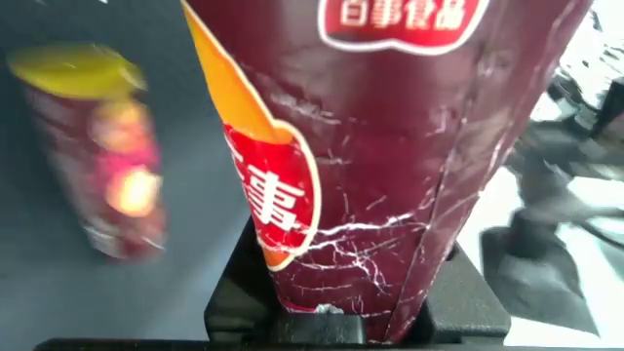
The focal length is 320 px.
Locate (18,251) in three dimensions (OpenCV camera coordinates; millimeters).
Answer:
(-237, 56, 254)

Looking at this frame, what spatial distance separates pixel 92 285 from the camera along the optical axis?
0.267 metres

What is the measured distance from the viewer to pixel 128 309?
261 millimetres

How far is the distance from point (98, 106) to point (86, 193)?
2.43 inches

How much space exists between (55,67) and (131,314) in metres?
0.191

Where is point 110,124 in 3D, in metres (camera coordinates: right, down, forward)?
(-0.123, -0.034, 0.192)

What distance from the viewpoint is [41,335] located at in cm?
23.5

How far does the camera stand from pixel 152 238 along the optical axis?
0.902 feet

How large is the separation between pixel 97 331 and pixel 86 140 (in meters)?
0.155

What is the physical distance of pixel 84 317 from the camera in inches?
9.80

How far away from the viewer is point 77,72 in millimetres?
175

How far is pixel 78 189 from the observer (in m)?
0.205

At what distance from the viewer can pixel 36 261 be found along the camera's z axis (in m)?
0.261

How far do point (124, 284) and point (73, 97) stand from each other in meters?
0.172

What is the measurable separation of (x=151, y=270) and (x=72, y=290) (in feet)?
0.193

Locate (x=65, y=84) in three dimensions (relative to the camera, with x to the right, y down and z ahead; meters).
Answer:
(-0.134, -0.052, 0.171)

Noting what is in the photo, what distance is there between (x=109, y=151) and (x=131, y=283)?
13.6 cm

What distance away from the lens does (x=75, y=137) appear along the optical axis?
18.3 centimetres
